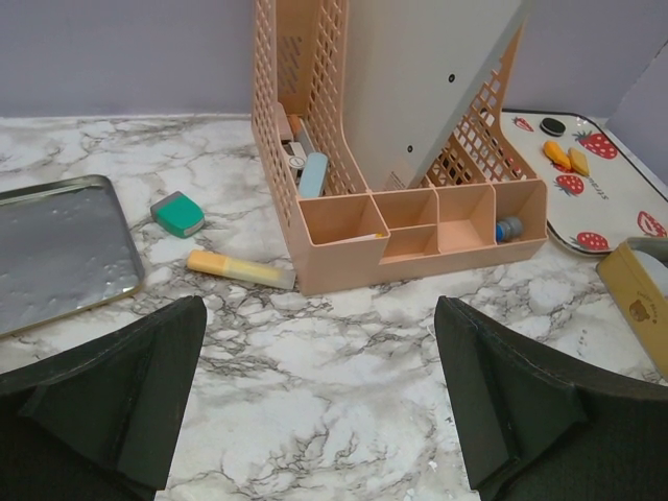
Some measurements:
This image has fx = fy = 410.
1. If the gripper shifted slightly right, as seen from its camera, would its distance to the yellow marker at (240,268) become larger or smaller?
larger
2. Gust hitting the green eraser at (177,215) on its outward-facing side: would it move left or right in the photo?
right
